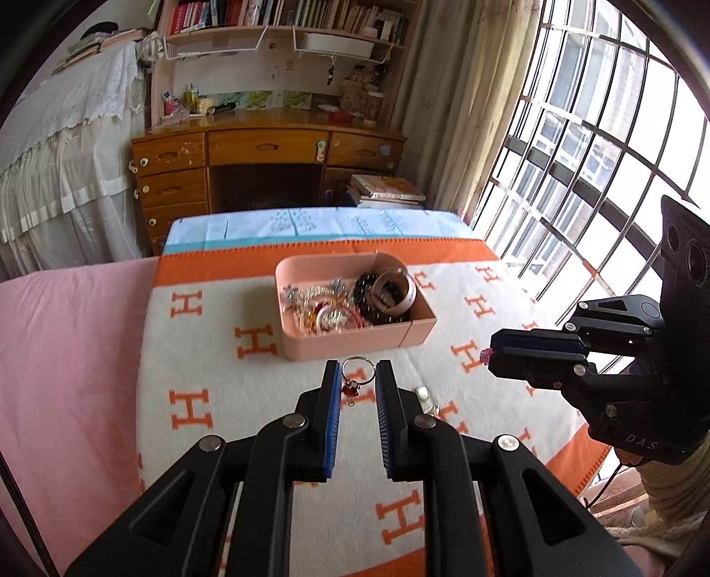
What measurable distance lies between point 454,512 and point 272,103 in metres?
1.675

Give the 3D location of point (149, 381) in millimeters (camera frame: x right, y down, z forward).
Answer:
(-228, 90, 234)

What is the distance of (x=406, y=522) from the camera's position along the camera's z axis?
7.55 inches

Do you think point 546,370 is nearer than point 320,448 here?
No

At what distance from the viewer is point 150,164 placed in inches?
30.55

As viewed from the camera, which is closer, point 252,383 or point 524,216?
point 252,383

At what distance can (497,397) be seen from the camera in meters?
0.305

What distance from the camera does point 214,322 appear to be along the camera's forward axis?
1.016ft

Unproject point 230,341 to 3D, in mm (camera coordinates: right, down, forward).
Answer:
(-144, 47, 296)

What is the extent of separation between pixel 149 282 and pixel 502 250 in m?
1.154

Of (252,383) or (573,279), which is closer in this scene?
(252,383)

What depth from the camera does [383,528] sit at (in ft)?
0.609

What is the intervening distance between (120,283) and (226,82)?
126.1cm

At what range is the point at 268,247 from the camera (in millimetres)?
426

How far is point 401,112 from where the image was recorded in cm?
107.4

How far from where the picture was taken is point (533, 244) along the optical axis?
80.1cm

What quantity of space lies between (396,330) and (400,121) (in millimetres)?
1204

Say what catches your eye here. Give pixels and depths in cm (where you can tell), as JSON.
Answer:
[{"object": "bed", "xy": [66, 355]}, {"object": "white blanket", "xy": [213, 355], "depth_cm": 27.8}, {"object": "pale blue cloth", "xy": [310, 224], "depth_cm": 49.8}, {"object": "pink box", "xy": [355, 341], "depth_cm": 29.7}]
